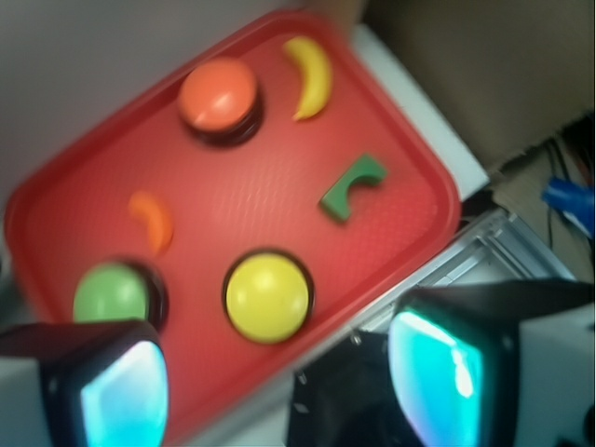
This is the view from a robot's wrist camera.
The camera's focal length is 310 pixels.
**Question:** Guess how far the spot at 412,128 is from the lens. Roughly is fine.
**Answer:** 30 cm

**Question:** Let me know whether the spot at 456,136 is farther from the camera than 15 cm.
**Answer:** Yes

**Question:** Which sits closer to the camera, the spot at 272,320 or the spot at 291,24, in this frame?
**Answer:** The spot at 272,320

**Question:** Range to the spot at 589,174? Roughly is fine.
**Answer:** 28 cm

